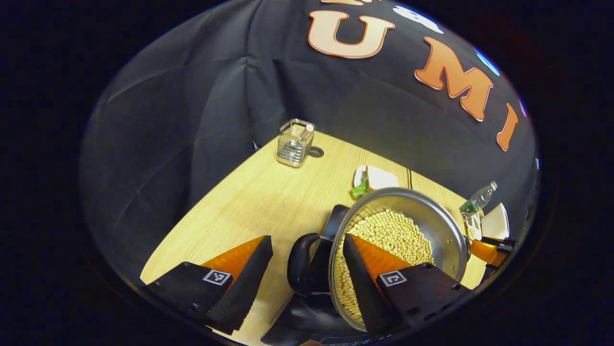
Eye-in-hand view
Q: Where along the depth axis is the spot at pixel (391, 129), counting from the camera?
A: 21.4 inches.
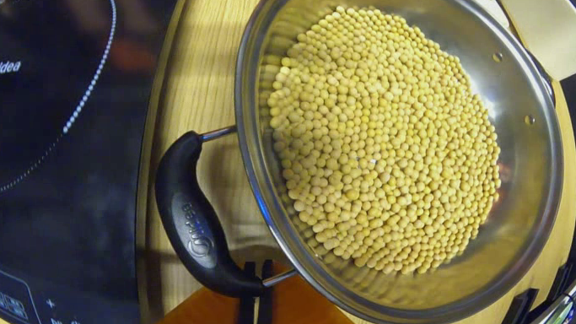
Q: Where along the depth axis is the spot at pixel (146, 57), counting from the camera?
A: 4.7 inches.
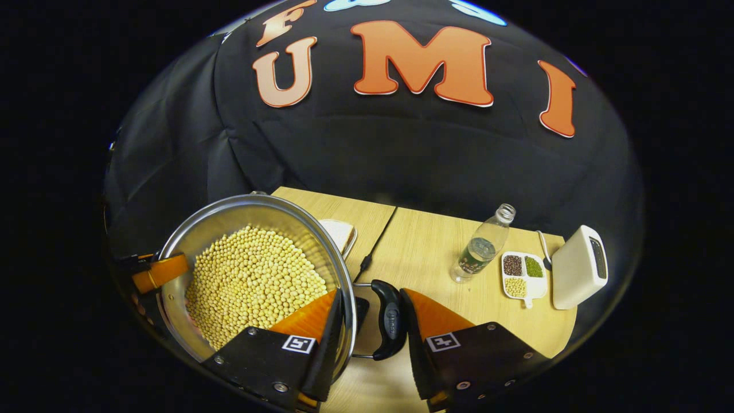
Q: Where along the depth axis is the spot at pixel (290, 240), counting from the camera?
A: 8.6 inches.
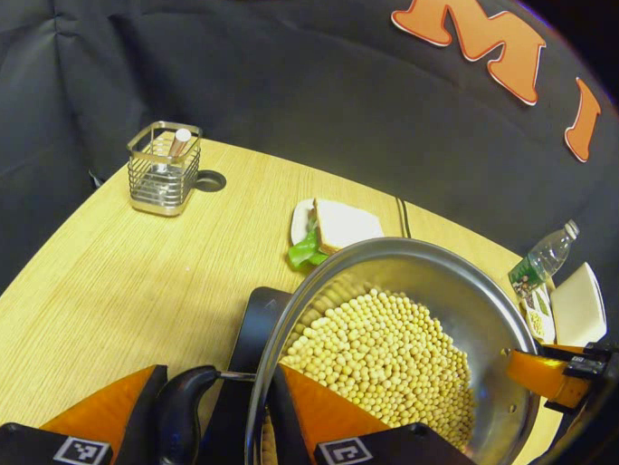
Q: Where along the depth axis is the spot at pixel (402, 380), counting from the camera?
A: 7.1 inches.
